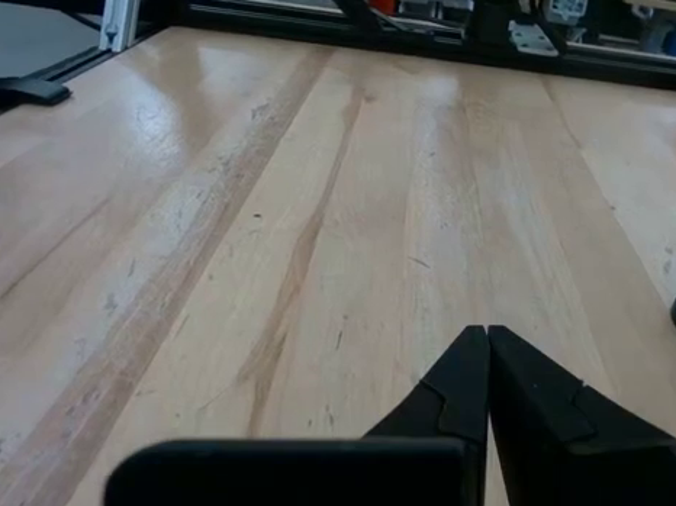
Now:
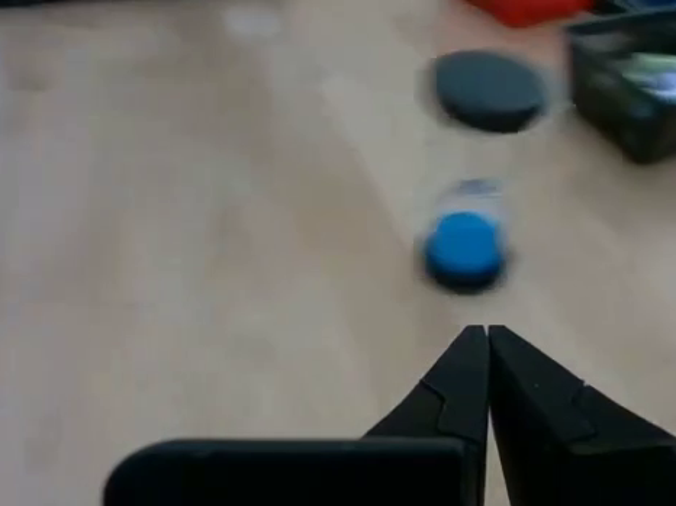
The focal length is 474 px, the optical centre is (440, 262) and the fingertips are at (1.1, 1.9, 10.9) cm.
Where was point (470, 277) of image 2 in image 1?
out of view
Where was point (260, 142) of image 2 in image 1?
[529, 179]
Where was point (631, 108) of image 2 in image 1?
out of view
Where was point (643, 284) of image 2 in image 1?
out of view
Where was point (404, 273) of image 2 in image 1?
[656, 322]
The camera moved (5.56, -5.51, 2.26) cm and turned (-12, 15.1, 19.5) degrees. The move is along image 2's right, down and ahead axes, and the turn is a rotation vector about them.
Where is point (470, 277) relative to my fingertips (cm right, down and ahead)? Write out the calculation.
Match in image 1: out of view, so can't triangulate
Depth by eye ≈ 22.2 cm
Right of the camera = (x − centre x) × depth / focal length = (470 − 440) × 22.2 / 474 = 1.4 cm
Down from the camera = (y − centre y) × depth / focal length = (277 − 262) × 22.2 / 474 = 0.7 cm
Offset = (right, down, depth) − fingertips = (1.4, 0.7, 22.2) − (1.1, 1.9, 10.9) = (0.3, -1.2, 11.3) cm
Is that point where the fingertips would close? no
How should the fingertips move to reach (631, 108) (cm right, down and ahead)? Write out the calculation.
Match in image 1: out of view, so can't triangulate
Depth by eye ≈ 28.7 cm
Right of the camera ≈ 11.7 cm
Down from the camera ≈ -9.4 cm
Offset = (right, down, depth) − fingertips = (11.7, -9.4, 28.7) − (1.1, 1.9, 10.9) = (10.6, -11.3, 17.8) cm
Is that point where the fingertips would close? no
